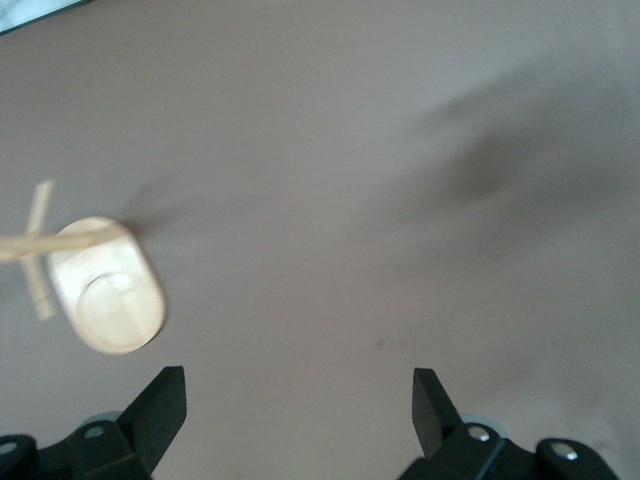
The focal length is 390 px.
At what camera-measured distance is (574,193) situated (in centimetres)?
66.8

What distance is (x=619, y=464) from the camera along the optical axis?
701mm

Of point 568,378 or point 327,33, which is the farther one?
point 568,378

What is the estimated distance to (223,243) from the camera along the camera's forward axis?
62.3cm

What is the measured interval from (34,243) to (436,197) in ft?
1.89

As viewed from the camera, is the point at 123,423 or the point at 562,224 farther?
the point at 562,224

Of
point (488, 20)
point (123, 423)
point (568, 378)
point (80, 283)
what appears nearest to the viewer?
point (123, 423)

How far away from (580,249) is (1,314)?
962mm

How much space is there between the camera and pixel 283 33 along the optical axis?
2.013ft

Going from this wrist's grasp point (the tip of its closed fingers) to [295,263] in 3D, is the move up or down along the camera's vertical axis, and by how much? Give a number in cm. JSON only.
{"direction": "up", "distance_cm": 3.1}

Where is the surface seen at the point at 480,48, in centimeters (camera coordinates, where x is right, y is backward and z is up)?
(26.2, -64.1, 32.6)

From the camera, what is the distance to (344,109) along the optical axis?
0.63 metres

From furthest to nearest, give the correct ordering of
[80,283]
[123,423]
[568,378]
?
[568,378], [80,283], [123,423]

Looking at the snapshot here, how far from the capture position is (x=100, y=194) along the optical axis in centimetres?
60.3

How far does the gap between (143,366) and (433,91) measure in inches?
25.71

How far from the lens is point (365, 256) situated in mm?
643

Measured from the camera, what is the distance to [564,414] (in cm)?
68.7

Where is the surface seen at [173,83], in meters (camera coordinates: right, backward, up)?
(-0.235, -0.603, 0.252)

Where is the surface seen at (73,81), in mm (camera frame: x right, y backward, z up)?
(-384, -590, 250)

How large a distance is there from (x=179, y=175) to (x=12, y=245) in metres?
0.24

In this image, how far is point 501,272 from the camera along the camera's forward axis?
0.66m

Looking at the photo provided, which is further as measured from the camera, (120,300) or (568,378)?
(568,378)

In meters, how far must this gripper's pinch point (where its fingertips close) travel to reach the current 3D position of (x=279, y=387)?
0.51

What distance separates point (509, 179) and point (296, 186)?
362 millimetres

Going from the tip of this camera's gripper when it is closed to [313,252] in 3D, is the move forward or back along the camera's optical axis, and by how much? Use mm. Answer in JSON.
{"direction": "forward", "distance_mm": 472}

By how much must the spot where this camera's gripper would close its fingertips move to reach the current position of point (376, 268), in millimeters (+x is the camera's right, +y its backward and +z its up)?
(99, -481, 22)

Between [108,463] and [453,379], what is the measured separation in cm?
66.7
